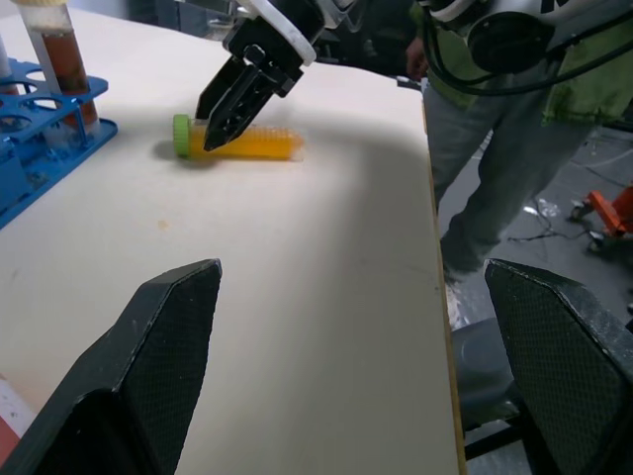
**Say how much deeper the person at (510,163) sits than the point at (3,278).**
approx. 63.1 cm

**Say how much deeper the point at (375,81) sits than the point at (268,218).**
approx. 30.9 cm

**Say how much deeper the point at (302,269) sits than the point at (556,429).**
approx. 18.0 cm

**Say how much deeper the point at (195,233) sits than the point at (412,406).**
approx. 7.2 cm

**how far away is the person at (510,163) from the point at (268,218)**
approx. 73.6 cm

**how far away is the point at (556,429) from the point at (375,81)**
approx. 59.4 cm

